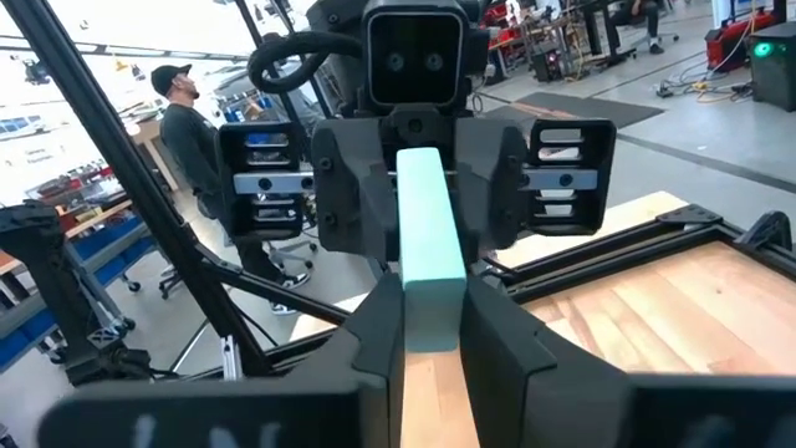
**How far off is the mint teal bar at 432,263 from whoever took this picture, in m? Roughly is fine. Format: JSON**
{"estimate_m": 0.10}

